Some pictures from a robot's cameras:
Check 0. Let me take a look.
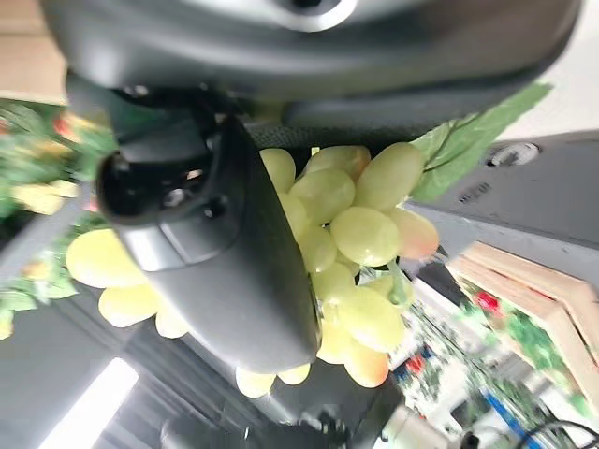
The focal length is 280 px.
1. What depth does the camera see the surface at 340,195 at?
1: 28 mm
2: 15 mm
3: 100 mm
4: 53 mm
3
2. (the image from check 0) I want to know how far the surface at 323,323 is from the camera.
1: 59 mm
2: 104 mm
2
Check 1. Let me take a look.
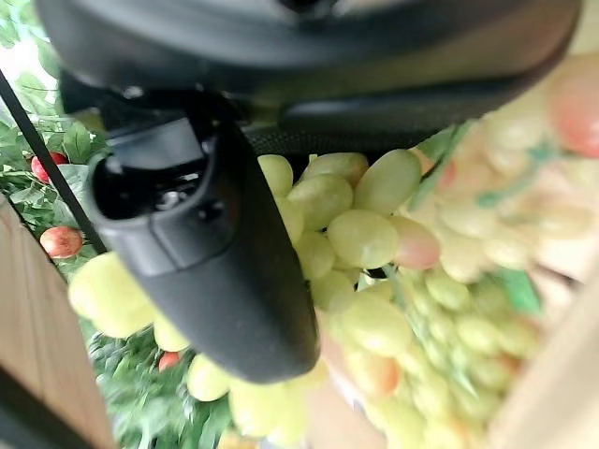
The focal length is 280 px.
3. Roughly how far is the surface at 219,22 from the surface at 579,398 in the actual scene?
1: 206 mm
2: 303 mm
1
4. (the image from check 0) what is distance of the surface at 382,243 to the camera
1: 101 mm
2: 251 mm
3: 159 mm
1
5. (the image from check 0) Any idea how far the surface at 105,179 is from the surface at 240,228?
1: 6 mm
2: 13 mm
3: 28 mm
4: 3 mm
3
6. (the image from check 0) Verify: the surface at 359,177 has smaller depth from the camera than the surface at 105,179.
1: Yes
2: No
2
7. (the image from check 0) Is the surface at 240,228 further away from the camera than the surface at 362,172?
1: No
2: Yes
1
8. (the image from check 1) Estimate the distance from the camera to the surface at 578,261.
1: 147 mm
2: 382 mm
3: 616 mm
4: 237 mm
1
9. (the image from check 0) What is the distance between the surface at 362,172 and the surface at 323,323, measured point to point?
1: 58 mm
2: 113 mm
1
